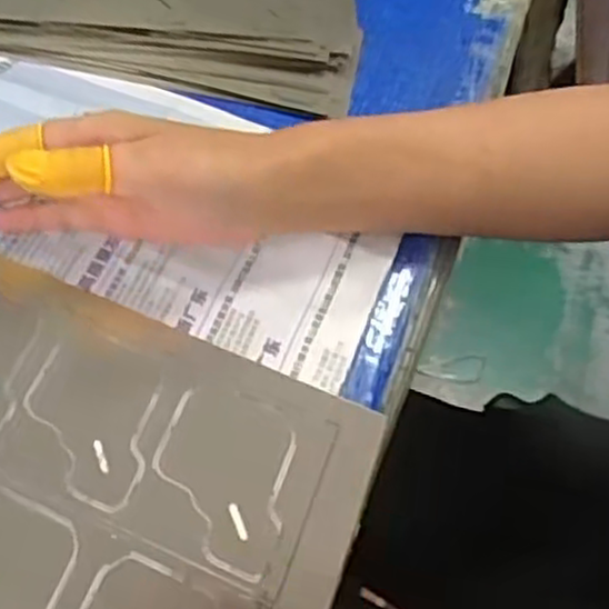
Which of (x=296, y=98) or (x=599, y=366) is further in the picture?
(x=599, y=366)

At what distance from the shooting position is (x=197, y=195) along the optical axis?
1.083ft

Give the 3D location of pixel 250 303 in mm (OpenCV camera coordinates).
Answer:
(-26, -1, 385)

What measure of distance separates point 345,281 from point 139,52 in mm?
181

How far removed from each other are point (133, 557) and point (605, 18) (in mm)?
1061

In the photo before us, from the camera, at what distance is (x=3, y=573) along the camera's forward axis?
0.325 meters

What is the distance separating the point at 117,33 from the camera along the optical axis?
1.436 ft

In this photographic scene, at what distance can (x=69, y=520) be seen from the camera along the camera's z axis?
0.337 metres

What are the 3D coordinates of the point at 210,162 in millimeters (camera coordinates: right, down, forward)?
(-39, -59, 327)

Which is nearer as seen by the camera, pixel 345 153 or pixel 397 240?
pixel 345 153

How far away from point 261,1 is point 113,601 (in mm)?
325

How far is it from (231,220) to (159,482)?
11.5 centimetres

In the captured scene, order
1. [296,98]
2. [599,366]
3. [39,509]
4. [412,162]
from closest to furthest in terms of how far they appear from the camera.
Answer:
[39,509]
[412,162]
[296,98]
[599,366]

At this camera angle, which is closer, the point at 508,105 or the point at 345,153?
the point at 345,153

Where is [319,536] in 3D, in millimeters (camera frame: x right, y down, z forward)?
(5, 92, 347)

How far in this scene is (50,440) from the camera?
0.349m

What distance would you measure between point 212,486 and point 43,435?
0.076 metres

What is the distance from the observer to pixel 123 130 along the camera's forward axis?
1.116 feet

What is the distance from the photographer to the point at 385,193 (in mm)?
375

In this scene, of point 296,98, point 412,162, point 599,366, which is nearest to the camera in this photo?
point 412,162

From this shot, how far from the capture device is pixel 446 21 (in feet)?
1.588

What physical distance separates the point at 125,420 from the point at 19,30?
238 millimetres

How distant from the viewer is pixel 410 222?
39.5cm
